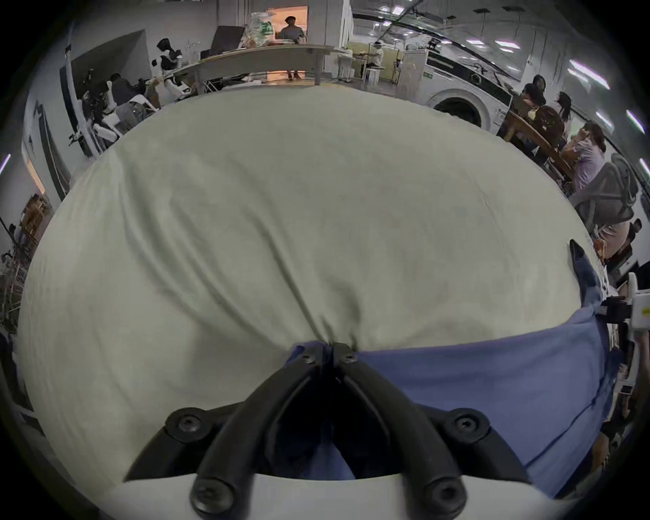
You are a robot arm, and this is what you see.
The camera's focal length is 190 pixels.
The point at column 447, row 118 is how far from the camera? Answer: 45.1 cm
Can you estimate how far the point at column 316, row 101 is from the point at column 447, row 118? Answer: 47.5 cm
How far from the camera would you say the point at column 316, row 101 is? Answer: 33.0 cm
